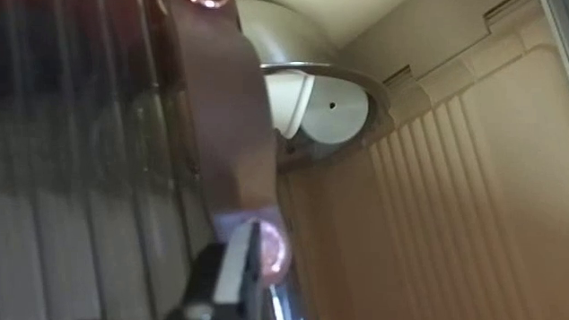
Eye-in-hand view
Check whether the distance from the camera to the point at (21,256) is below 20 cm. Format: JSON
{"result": true}
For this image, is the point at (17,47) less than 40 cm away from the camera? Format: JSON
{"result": true}
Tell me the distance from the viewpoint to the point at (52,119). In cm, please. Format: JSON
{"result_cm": 16.1}
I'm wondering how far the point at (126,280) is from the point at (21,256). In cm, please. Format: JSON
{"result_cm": 2.3}
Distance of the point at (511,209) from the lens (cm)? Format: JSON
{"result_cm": 39.6}
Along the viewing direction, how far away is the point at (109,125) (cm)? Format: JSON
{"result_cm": 16.9}
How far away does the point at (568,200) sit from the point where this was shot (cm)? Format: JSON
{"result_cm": 36.5}
